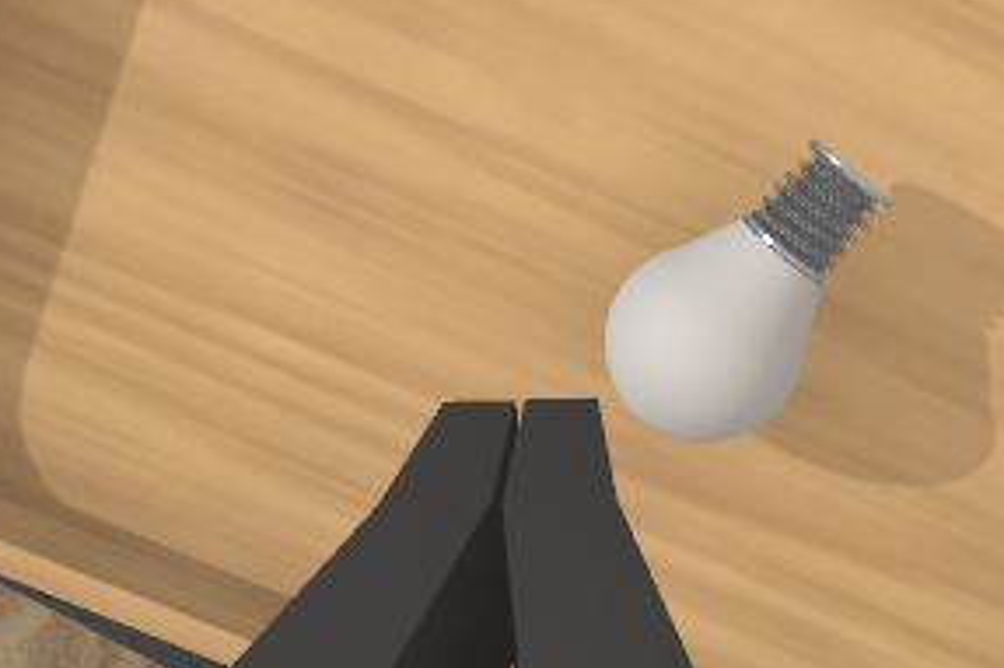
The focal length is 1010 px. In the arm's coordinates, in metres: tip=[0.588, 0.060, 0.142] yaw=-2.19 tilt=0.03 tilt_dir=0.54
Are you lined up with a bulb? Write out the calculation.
Bulb: at (732, 309)
Spot straight below the gripper: (573, 296)
Error right in the picture ≈ 0.027 m
Error up in the picture ≈ 0.006 m
Picture right, in the arm's axes = (cos(yaw), sin(yaw)) = (cos(-2.19), sin(-2.19)) = (-0.580, -0.814)
Picture up, in the arm's axes = (-sin(yaw), cos(yaw)) = (0.814, -0.580)
Move = error right · picture right + error up · picture up = 0.027 · (-0.580, -0.814) + 0.006 · (0.814, -0.580) = (-0.011, -0.025) m
Target = tip + move = (0.588, 0.060) + (-0.011, -0.025) = (0.577, 0.035) m
Length of the move = √((-0.011)² + (-0.025)²) = 0.027 m
Lined up (within 0.02 m)? 0.027 ≥ 0.02, so no
